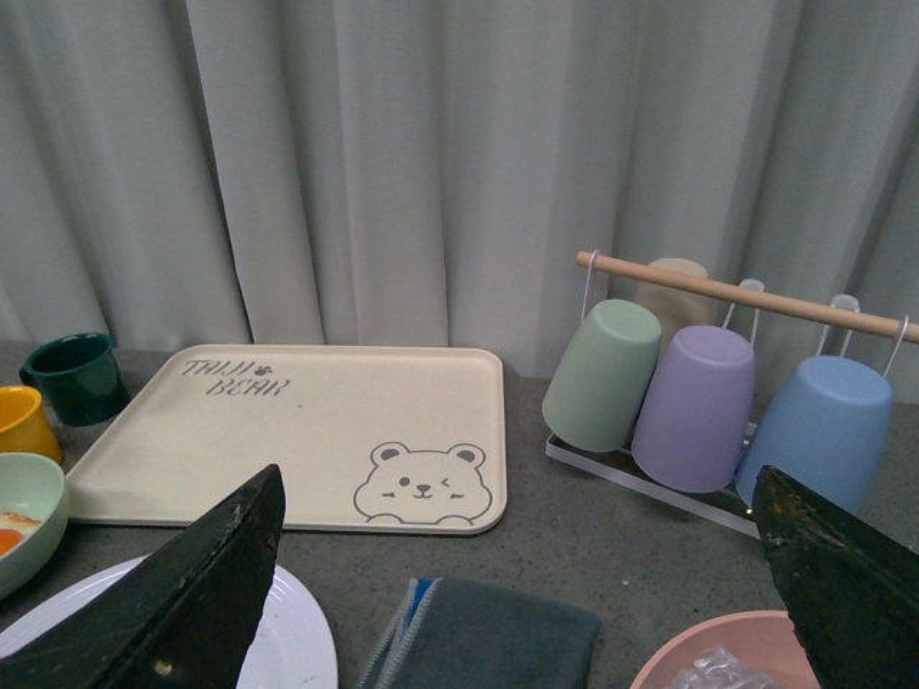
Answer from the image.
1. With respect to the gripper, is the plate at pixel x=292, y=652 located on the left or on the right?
left
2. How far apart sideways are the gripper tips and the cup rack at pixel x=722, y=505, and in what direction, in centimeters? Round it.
right by 20
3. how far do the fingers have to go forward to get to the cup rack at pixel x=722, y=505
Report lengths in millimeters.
256
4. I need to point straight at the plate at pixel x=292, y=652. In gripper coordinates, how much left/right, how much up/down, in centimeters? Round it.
left by 11, down by 26
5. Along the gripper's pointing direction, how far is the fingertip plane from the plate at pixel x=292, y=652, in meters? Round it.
0.13
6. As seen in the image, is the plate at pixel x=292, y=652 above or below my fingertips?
below
